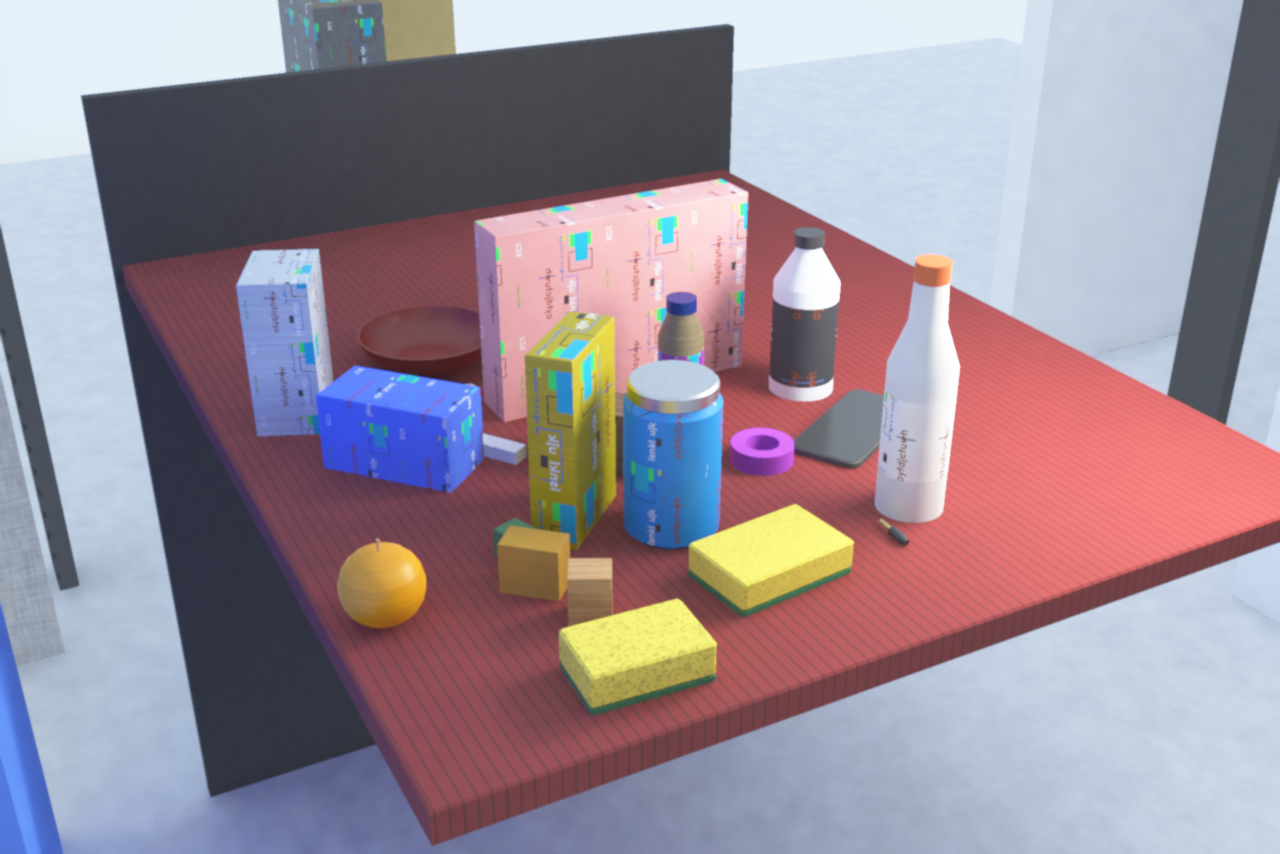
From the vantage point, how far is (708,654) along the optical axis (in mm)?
1009

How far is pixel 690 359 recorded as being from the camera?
1.35 meters

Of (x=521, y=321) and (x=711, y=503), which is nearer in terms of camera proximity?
(x=711, y=503)

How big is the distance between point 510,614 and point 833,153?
4.42 meters

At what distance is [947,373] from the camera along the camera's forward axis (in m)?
1.16

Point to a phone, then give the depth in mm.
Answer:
[845, 431], 1357 mm

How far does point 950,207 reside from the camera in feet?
15.47

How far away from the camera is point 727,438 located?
1.36 m

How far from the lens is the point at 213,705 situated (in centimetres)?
210.9

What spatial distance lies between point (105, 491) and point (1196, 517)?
242.6cm

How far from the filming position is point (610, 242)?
4.480 feet

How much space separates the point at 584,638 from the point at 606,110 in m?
1.17

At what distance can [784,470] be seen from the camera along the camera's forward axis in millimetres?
1302

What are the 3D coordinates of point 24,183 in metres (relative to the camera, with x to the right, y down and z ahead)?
(-2.172, -0.859, 4.946)

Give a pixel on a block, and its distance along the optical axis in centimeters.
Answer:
[533, 562], 110.4 centimeters

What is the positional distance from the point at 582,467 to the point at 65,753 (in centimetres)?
149.6

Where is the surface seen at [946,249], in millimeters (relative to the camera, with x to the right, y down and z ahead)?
(952, -551, 4354)

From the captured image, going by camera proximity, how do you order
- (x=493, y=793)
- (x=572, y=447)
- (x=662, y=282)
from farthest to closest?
(x=662, y=282)
(x=572, y=447)
(x=493, y=793)

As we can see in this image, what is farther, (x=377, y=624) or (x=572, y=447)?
(x=572, y=447)
